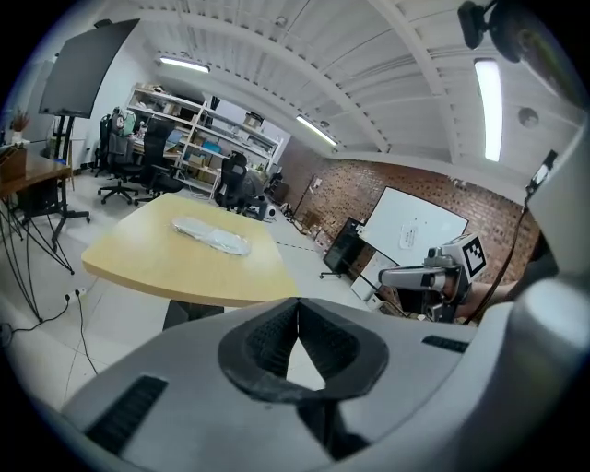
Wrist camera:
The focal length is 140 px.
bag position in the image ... 213,235
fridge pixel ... not found
